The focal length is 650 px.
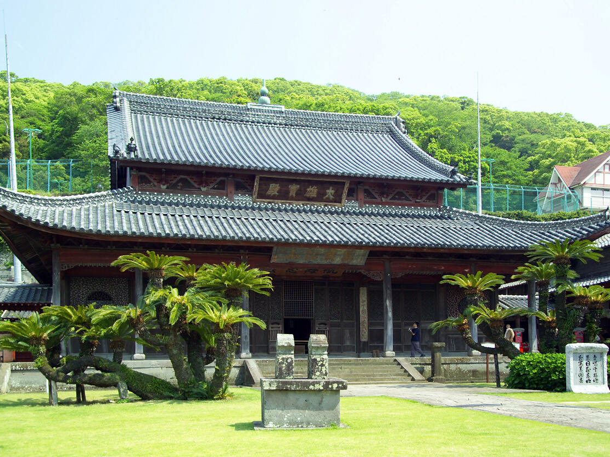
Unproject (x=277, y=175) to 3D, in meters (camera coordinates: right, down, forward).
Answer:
(-1.07, -2.06, 25.58)

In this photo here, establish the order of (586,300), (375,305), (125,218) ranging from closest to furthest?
(586,300) < (125,218) < (375,305)

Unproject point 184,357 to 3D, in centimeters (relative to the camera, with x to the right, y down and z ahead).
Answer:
(-290, 310, 1572)

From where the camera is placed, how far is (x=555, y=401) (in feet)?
45.5

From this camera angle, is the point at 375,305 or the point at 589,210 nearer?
the point at 375,305

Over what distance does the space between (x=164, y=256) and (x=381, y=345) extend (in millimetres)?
12549

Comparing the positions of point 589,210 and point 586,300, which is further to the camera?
point 589,210

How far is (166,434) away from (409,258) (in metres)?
15.7

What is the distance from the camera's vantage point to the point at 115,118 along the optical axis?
2873 cm

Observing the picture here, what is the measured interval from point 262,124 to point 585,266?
17.9 metres

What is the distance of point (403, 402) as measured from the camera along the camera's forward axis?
46.1 ft

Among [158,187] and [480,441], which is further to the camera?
[158,187]

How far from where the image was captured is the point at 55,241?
20.7 metres

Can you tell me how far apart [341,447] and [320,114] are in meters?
25.5

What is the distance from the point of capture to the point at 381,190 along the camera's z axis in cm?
2729

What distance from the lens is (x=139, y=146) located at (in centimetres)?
2565

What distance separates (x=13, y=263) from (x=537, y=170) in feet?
185

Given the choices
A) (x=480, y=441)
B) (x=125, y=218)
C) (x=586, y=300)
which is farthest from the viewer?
(x=125, y=218)

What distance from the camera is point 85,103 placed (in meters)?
66.5

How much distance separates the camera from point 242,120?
101 ft

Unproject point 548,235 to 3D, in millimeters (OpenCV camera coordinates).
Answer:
(9363, 253, 25153)

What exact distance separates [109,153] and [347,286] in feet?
34.1

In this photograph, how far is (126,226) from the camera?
2072cm
